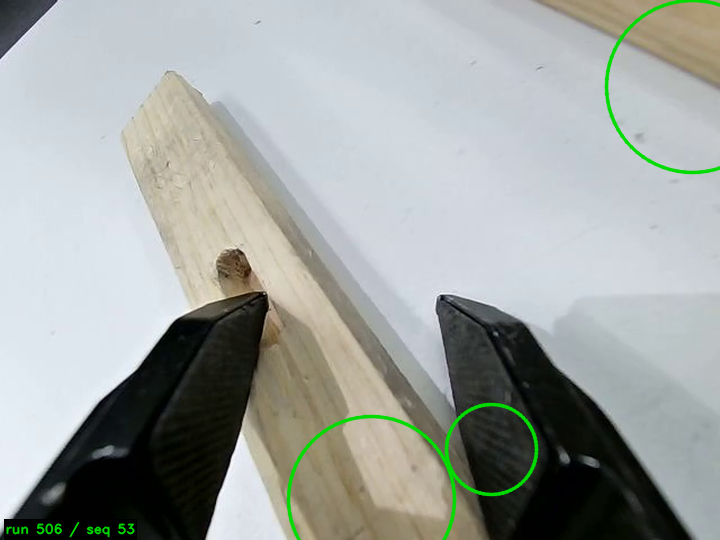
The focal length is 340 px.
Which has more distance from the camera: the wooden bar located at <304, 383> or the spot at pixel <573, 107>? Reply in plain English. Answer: I think the spot at pixel <573, 107>.
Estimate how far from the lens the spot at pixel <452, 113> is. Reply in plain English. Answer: Estimated at 0.123 metres.
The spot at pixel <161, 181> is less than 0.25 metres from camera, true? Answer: Yep.
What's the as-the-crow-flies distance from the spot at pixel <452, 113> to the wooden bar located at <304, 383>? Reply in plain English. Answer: approx 0.106 metres
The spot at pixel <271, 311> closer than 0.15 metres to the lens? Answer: Yep.
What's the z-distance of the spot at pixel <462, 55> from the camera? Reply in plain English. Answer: Around 0.129 metres.
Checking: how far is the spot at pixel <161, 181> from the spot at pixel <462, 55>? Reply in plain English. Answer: 0.127 metres or so.
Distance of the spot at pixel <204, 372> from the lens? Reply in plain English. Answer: Roughly 0.066 metres.
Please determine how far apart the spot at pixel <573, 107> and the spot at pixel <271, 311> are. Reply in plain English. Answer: 0.115 metres or so.
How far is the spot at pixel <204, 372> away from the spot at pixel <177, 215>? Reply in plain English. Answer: Looks like 0.085 metres.
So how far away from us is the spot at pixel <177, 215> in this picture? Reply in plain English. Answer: Estimated at 0.128 metres.
